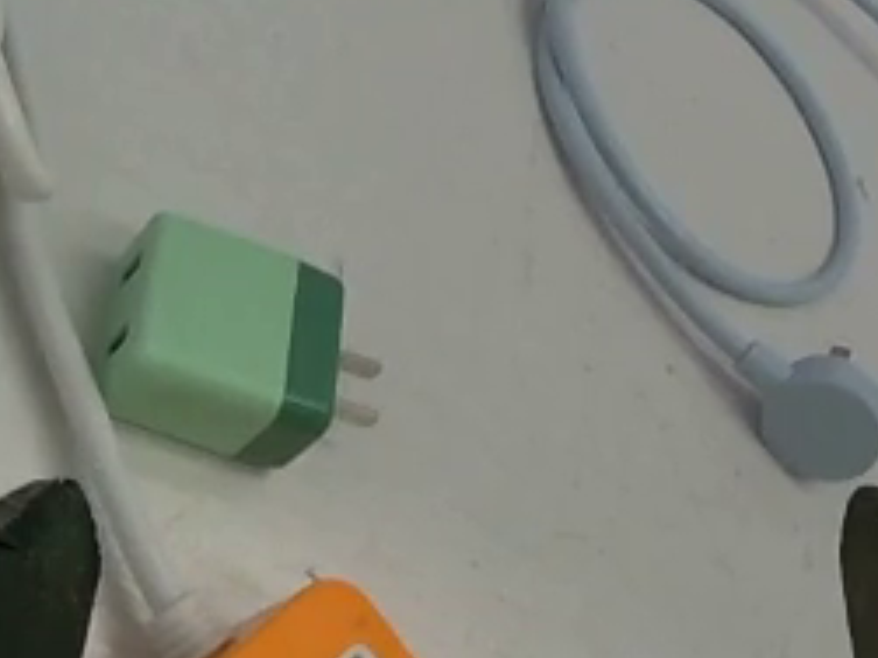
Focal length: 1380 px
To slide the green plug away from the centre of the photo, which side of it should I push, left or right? right
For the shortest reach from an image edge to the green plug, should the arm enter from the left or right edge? left
